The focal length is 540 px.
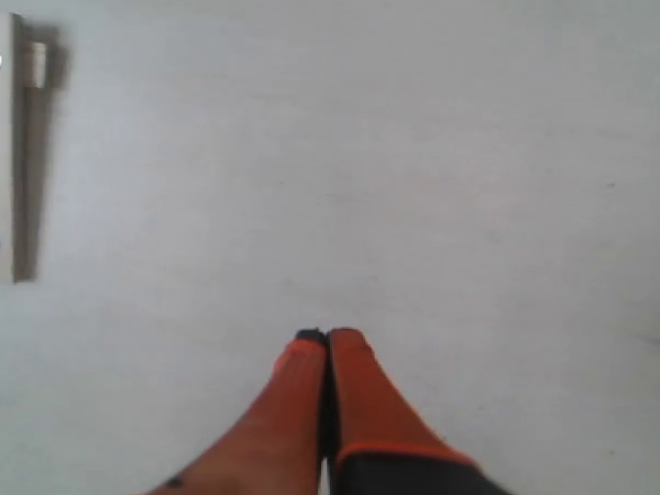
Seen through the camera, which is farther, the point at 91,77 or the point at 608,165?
the point at 91,77

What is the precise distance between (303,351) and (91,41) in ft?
0.585

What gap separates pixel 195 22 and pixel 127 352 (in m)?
0.139

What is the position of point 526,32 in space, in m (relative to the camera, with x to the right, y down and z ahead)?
(0.071, -0.077, 0.193)

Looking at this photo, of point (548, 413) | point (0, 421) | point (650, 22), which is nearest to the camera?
point (650, 22)

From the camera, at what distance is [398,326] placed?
0.215 meters

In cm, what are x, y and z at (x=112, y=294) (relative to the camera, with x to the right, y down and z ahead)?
(-9.2, 2.0, 23.2)

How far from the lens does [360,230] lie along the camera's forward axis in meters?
0.212

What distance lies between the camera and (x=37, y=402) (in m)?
0.244

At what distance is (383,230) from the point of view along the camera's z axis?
0.211m

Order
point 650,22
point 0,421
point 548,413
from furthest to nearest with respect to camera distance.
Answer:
point 0,421 → point 548,413 → point 650,22

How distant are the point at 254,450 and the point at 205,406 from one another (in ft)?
0.560

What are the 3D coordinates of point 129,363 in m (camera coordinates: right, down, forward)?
(-0.085, 0.049, 0.235)

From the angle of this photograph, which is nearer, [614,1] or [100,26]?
[614,1]

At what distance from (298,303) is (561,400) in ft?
0.352

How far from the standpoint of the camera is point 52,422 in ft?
0.802

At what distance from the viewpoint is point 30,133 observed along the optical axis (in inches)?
8.90

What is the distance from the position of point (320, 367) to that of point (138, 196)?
154 millimetres

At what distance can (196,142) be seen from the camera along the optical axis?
0.712 ft

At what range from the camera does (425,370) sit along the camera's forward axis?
21.6 cm

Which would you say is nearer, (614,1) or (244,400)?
(614,1)

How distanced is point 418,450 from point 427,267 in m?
0.140

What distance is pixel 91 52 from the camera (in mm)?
218
